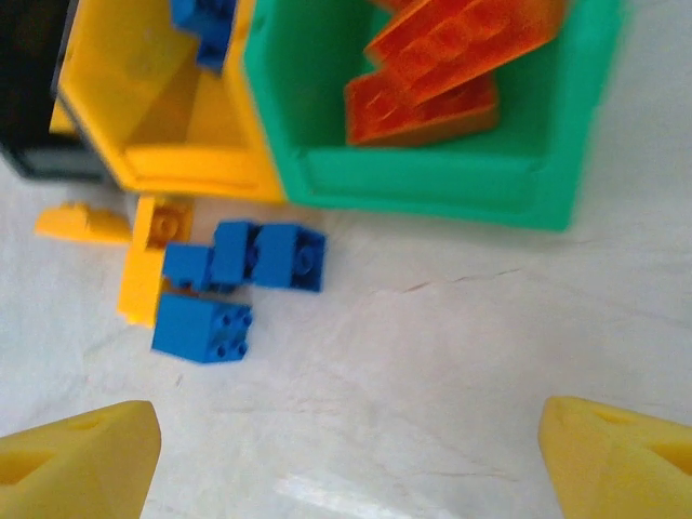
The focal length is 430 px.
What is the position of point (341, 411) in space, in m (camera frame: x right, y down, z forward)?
(0.000, 0.074, 0.209)

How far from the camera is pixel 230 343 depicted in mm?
228

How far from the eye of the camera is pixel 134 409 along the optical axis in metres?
0.084

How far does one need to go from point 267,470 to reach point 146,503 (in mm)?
94

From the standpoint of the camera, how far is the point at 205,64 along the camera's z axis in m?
0.247

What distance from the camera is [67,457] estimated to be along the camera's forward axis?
66 mm

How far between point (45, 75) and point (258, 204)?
0.205 metres

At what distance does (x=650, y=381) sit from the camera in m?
0.156

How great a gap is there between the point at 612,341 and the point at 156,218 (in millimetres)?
238

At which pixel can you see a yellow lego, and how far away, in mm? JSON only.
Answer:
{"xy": [138, 285], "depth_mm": 240}

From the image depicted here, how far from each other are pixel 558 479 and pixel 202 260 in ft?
0.605

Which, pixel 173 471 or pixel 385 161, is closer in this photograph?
pixel 385 161

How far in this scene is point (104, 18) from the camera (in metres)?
0.221

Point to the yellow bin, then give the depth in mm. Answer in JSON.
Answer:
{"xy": [185, 167], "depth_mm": 219}

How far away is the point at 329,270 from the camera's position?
8.77 inches

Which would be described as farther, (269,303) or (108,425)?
(269,303)

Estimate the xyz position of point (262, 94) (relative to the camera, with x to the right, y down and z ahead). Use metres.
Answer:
(-0.030, -0.063, 0.161)

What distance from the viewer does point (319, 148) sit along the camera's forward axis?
19.5cm
